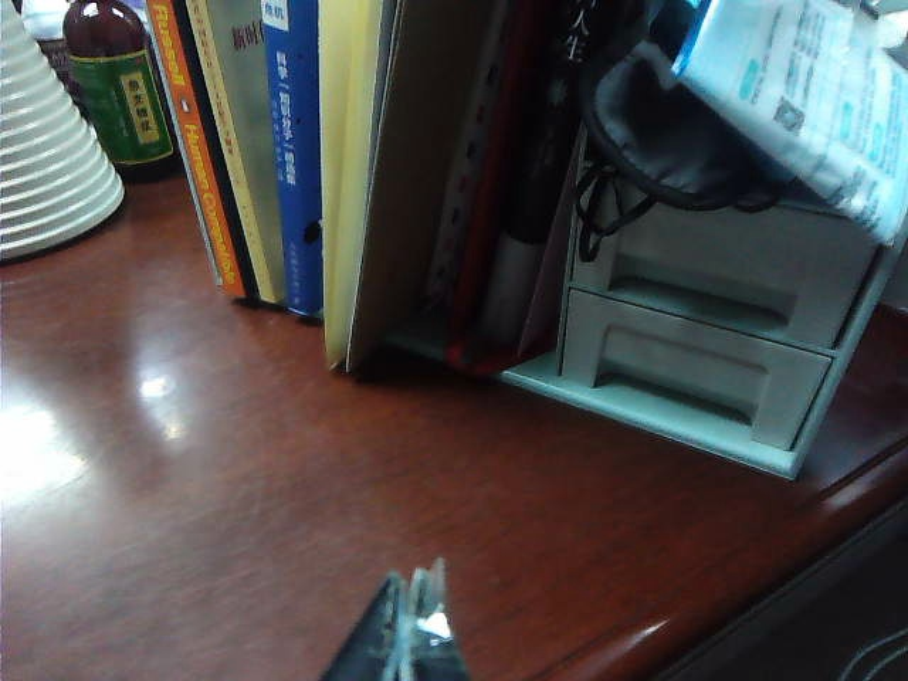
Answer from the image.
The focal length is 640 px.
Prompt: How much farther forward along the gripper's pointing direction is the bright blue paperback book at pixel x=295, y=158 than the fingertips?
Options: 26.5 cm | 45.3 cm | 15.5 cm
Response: 26.5 cm

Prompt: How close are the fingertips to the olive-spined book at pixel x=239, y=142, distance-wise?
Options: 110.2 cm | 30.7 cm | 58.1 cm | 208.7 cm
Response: 30.7 cm

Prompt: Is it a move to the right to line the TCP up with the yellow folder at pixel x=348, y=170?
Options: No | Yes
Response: No

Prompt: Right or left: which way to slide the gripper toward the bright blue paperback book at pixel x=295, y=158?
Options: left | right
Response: left

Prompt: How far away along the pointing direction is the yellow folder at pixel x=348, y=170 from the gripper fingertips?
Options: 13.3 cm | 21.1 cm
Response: 21.1 cm

